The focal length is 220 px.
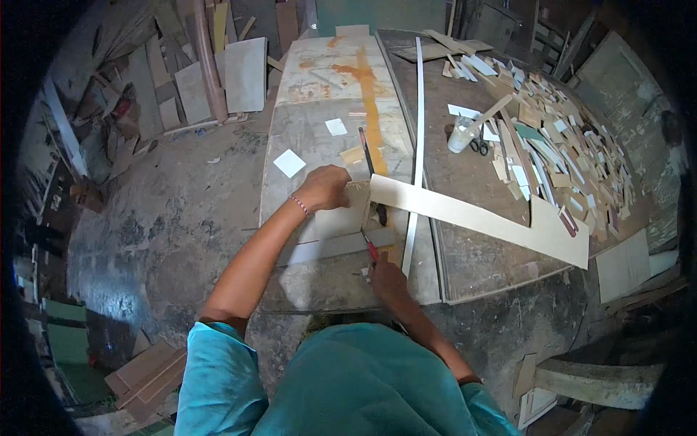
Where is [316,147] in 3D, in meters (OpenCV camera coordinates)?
(-0.107, -0.222, 0.610)

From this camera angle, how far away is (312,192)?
0.31 meters

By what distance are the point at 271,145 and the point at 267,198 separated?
0.563 ft

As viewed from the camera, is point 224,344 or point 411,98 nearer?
point 224,344

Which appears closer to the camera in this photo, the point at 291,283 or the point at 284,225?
the point at 284,225

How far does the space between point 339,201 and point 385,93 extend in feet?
1.83

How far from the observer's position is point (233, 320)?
0.24 metres

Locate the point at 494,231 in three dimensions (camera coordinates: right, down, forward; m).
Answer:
(0.355, 0.017, 0.484)

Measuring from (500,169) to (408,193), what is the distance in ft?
1.03

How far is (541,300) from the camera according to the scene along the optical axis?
119.4 centimetres

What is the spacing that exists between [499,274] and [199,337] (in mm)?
592

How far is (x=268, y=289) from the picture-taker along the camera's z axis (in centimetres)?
49.6

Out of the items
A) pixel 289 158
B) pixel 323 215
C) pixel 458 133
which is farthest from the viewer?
pixel 289 158

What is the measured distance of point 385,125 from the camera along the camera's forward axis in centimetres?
64.1

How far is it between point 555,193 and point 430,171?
494mm

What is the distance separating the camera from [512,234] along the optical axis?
479mm

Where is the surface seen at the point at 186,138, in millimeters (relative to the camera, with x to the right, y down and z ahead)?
(-1567, -812, 1532)

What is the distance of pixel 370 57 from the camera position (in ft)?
2.46

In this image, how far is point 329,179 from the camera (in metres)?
0.33

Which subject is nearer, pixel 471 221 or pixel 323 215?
pixel 323 215

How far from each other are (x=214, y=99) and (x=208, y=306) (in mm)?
1978

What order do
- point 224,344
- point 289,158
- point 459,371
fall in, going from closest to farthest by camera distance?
1. point 224,344
2. point 459,371
3. point 289,158

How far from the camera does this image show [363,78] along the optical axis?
2.303ft
